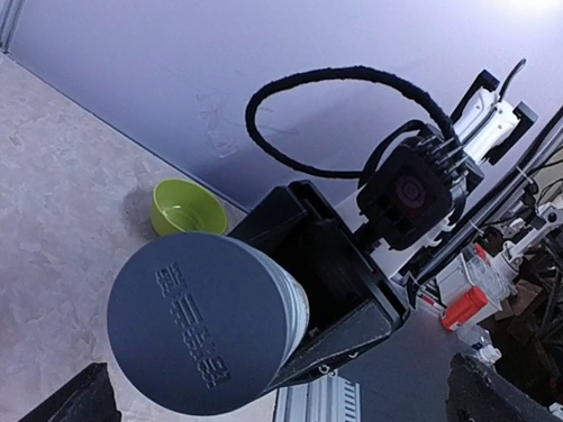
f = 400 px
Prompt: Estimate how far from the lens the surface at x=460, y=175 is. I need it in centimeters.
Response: The camera is 14.7 centimeters from the surface at x=460, y=175.

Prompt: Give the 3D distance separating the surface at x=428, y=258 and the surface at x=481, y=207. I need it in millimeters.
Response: It's about 158 millimeters.

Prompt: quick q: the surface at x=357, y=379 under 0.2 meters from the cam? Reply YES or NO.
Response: NO.

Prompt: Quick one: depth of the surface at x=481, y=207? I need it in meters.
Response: Depth: 0.733 meters.

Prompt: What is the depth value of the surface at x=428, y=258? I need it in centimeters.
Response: It's about 80.5 centimeters away.

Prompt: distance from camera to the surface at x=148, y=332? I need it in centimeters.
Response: Depth: 10.1 centimeters.

